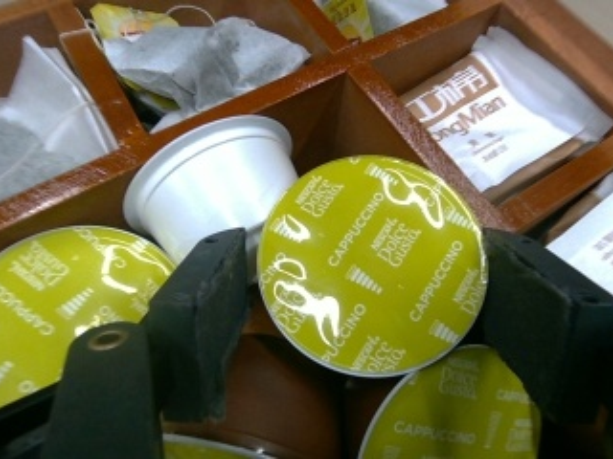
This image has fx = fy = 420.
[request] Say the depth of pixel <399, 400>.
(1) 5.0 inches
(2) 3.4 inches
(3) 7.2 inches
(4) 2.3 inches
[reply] 2
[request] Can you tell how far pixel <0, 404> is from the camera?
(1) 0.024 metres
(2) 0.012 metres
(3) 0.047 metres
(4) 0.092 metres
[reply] 4
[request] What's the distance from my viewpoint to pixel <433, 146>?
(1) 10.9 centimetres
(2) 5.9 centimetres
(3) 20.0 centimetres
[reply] 1
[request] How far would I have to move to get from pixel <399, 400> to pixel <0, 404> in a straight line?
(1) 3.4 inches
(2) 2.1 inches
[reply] 1
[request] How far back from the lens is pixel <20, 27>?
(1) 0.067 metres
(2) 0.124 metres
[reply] 2
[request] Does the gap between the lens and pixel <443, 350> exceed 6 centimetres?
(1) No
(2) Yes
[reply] 2
